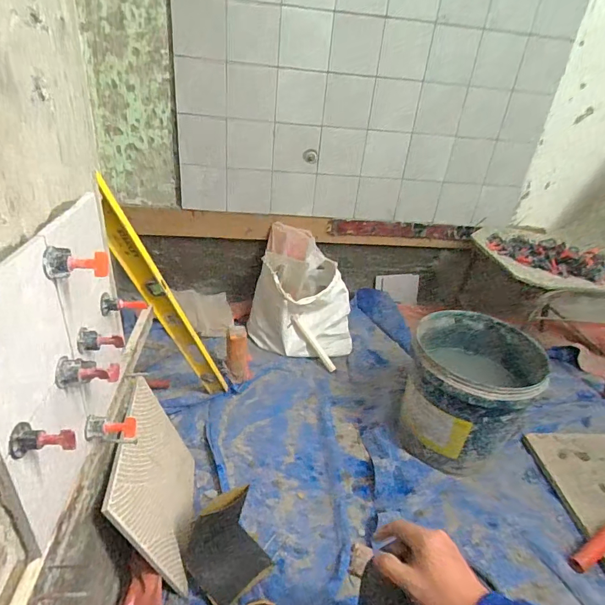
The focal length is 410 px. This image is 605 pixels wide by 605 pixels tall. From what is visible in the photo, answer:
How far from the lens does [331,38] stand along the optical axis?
1197 mm

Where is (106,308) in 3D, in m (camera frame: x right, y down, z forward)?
(-0.274, 0.008, 0.573)

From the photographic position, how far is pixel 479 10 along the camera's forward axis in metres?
1.187

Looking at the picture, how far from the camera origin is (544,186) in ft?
4.974

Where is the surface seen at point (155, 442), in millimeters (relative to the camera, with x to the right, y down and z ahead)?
(-287, 274, 799)

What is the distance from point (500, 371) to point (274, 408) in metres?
0.641

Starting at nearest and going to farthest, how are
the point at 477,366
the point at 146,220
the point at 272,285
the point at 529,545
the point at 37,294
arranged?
the point at 37,294, the point at 529,545, the point at 477,366, the point at 272,285, the point at 146,220

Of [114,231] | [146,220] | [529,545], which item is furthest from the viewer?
[146,220]

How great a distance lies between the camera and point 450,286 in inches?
63.68

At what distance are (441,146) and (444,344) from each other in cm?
66.6

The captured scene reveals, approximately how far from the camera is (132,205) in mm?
1419

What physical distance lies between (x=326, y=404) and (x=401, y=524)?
721 mm

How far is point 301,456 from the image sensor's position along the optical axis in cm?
105.1

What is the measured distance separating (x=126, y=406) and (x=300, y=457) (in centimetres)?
48.5

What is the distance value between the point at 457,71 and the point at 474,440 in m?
1.093

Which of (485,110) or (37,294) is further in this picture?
(485,110)

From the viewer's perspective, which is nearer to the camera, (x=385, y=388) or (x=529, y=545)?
(x=529, y=545)

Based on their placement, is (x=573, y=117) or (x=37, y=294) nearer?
(x=37, y=294)

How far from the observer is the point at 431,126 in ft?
4.424

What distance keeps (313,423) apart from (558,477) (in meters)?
0.641

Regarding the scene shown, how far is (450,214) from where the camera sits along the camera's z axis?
1571 millimetres

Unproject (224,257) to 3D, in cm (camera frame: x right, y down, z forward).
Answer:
(-29.6, -17.1, 154.2)

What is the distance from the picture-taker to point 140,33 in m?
1.175
